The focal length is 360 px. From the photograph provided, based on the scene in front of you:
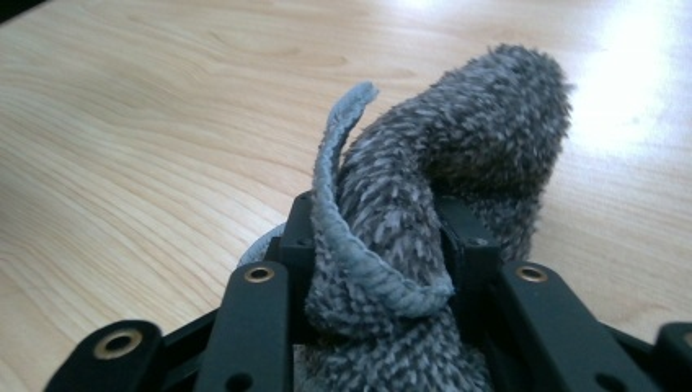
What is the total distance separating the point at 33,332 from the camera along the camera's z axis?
0.15 m

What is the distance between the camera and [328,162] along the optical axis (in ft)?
0.26

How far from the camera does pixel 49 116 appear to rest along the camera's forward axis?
0.853ft

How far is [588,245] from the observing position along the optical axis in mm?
136

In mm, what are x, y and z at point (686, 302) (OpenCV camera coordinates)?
(115, 36, 119)

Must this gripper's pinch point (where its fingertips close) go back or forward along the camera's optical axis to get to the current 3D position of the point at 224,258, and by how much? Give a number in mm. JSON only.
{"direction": "forward", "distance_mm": 47}

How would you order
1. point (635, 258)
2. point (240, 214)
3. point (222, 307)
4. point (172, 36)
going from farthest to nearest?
point (172, 36)
point (240, 214)
point (635, 258)
point (222, 307)

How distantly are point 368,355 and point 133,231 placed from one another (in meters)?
0.16

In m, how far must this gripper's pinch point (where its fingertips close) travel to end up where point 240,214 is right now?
0.09

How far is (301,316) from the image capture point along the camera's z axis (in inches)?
2.89

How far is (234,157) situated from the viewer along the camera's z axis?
7.84 inches

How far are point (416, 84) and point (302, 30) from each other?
118 millimetres

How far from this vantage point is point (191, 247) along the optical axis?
0.543 feet

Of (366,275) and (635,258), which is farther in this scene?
(635,258)

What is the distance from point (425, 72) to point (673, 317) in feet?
0.55

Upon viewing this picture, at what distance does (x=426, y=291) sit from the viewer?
66mm

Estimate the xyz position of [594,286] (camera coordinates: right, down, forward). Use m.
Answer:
(0.090, 0.033, 0.127)

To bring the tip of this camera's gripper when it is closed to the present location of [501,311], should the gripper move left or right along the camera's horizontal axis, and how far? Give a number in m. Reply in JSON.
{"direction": "right", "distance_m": 0.021}

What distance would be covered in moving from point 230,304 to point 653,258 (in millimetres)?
150

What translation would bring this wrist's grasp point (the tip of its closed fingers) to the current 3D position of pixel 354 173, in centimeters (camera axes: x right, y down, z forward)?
(-0.7, -1.1, -3.4)

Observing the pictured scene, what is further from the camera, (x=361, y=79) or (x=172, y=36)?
(x=172, y=36)

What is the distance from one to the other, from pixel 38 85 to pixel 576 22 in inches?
16.20

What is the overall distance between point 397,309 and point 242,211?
125 millimetres

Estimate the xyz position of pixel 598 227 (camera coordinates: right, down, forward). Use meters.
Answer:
(0.101, 0.013, 0.140)

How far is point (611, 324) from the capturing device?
0.389ft

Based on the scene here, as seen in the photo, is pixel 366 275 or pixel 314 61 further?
pixel 314 61

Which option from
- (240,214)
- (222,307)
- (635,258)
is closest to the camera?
(222,307)
